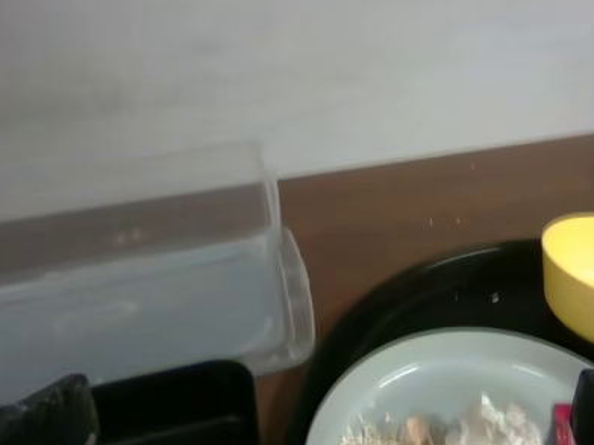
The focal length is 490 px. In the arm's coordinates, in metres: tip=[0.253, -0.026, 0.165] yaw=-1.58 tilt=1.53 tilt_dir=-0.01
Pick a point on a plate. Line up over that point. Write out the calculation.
Plate: pixel (432, 370)
Spot straight below the gripper: below the image
Offset right in the image ~ 0.047 m
Offset up in the image ~ 0.168 m
Image right, in the arm's axes = (cos(yaw), sin(yaw)) = (cos(-1.58), sin(-1.58)) = (-0.009, -1.000)
Image up, in the arm's axes = (-sin(yaw), cos(yaw)) = (1.000, -0.009)
Move = offset right * image right + offset up * image up = 0.047 * (-0.009, -1.000) + 0.168 * (1.000, -0.009) = (0.168, -0.049) m
Target = tip + move = (0.253, -0.026) + (0.168, -0.049) = (0.421, -0.075) m
Distance to move = sqrt(0.168**2 + (-0.049)**2) = 0.175 m
Lined up before the move (within 0.02 m)? 0.175 >= 0.02, so no
